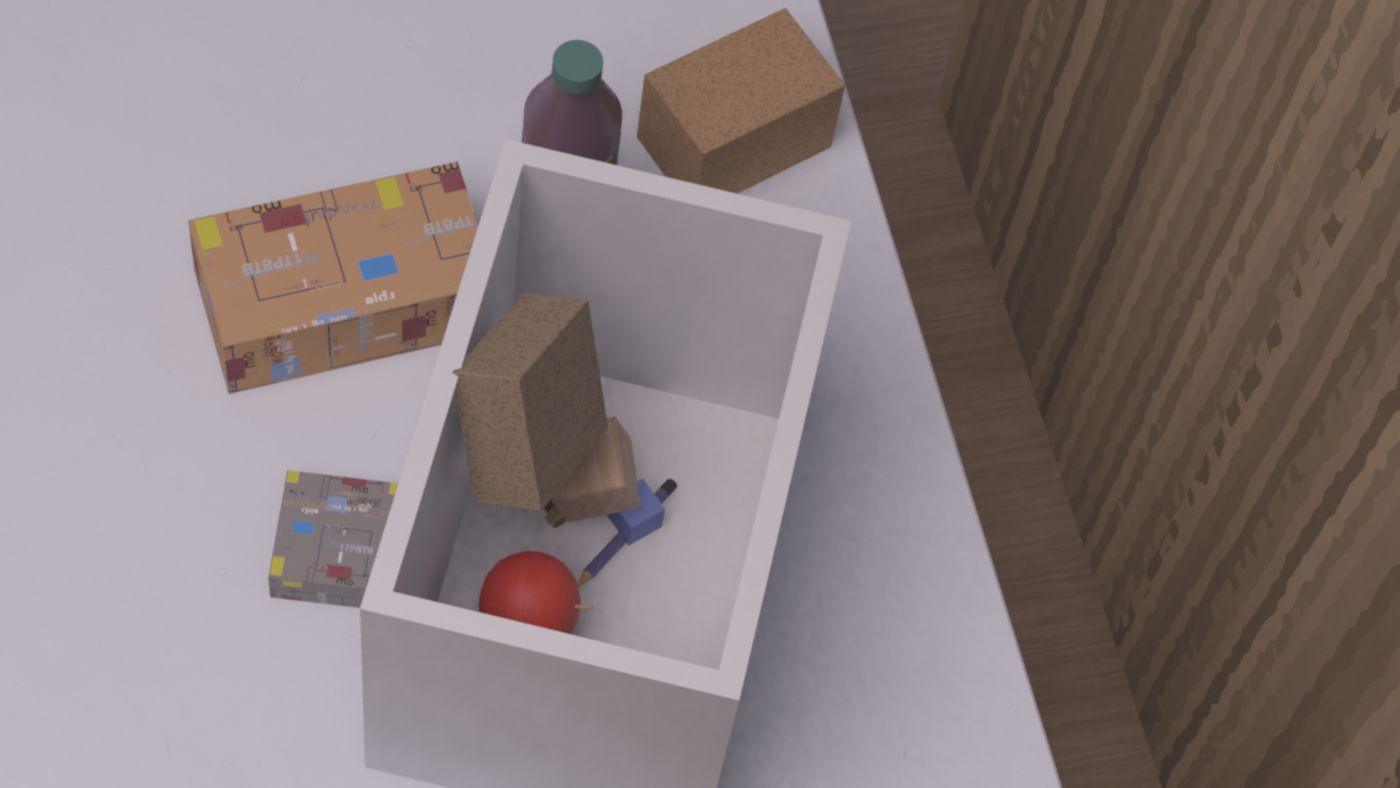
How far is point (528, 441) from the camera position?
157.9cm

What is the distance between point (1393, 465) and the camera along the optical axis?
204.2cm

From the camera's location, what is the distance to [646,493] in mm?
1767

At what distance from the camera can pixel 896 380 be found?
1.852 m

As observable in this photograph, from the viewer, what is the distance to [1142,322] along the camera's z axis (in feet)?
8.200

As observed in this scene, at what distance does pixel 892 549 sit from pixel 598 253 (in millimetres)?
265

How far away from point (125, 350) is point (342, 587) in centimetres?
22.3

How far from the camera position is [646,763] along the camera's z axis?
1.598m

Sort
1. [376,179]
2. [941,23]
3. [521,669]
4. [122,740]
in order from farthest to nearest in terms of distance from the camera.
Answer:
[941,23], [376,179], [122,740], [521,669]

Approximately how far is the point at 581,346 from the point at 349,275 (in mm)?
220

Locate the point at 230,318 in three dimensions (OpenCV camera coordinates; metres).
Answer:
(-0.282, -0.045, 1.762)

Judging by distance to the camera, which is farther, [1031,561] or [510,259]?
[1031,561]

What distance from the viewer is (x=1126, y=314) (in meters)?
2.536

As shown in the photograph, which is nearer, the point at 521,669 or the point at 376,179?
the point at 521,669

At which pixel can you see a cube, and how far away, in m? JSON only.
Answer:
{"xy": [640, 517], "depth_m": 1.759}

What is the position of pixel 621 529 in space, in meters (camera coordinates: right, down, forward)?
(-0.047, 0.082, 1.773)

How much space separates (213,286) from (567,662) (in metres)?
0.404

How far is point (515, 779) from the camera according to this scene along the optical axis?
1660 mm
